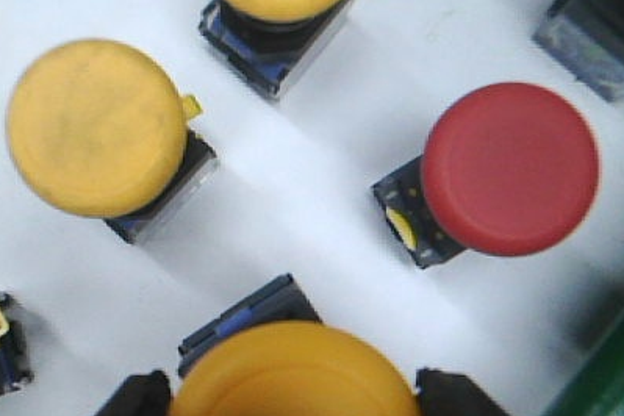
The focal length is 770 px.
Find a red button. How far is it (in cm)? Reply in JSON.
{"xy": [510, 163], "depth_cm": 16.7}
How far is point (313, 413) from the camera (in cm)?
10.7
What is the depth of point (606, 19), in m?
0.208
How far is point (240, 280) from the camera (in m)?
0.239
